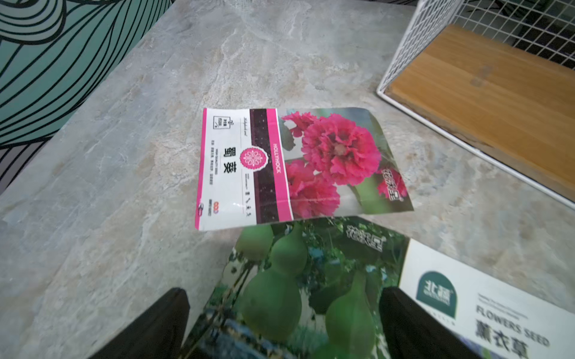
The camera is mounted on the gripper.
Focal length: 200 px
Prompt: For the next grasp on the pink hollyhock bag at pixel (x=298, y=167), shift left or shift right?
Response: Right.

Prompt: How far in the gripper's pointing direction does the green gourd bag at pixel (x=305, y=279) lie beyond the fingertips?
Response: About 32 millimetres.

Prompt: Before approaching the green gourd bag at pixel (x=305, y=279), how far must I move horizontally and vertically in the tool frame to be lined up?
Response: Right 14 millimetres; down 30 millimetres.

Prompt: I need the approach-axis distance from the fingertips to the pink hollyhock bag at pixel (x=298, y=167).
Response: About 102 millimetres.

